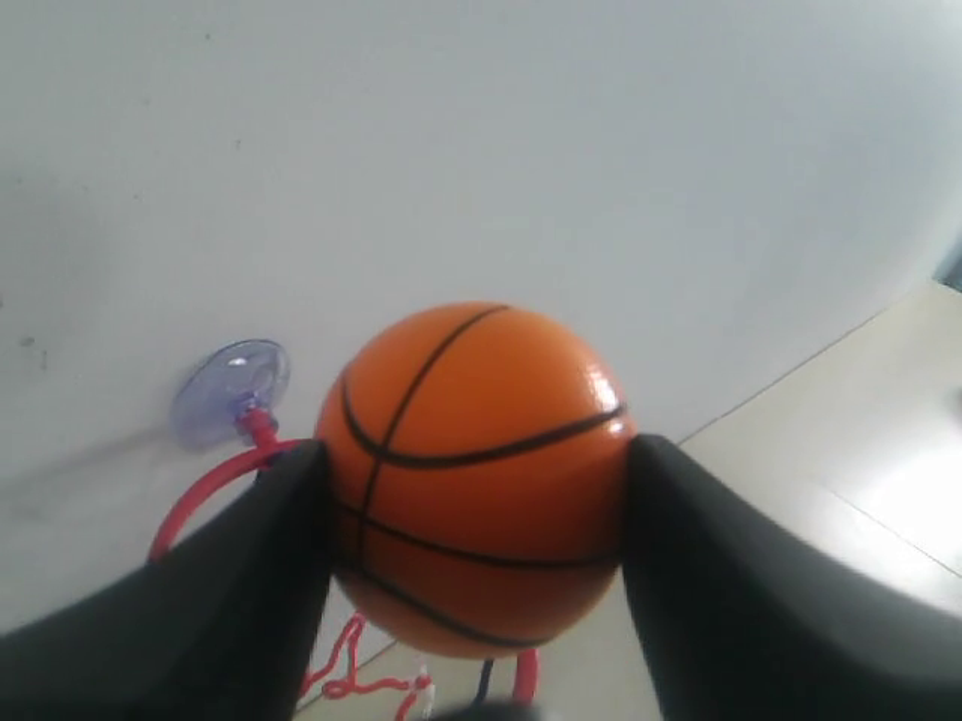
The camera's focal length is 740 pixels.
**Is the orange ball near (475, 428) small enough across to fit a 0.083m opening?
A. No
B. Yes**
B

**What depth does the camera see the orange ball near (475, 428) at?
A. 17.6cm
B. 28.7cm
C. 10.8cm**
C

